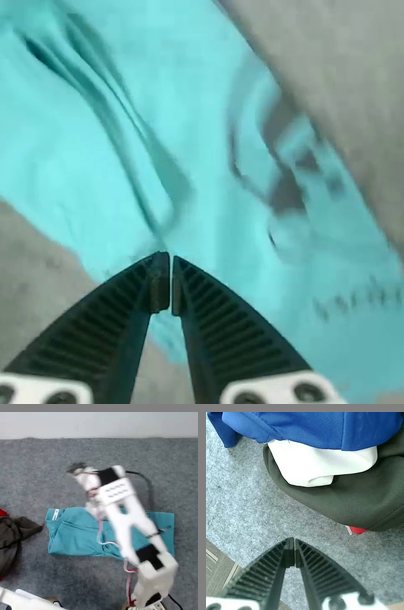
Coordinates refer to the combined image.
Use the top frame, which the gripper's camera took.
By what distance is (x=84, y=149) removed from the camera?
19.7 centimetres

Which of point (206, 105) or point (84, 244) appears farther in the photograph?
point (84, 244)

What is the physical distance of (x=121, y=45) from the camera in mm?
178

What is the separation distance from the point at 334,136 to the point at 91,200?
0.134 metres

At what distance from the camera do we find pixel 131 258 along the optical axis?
0.224m

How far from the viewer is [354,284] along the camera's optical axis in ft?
0.772

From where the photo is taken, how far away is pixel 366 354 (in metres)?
0.257

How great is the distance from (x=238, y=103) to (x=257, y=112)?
11mm

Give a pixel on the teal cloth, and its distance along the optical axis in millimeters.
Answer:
(87, 126), 192 millimeters

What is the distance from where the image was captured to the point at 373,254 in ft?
0.744

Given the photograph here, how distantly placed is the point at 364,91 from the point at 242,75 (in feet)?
0.202

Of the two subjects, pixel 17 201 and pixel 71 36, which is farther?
pixel 17 201

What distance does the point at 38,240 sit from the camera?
0.218 meters

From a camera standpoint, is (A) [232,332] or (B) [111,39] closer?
(A) [232,332]

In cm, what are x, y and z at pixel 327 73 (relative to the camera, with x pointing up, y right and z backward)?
(6.3, 6.1, -18.5)

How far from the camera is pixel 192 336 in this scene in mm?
99

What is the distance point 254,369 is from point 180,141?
0.442ft

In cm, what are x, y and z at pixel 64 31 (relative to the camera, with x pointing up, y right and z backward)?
(7.8, -6.3, -17.4)
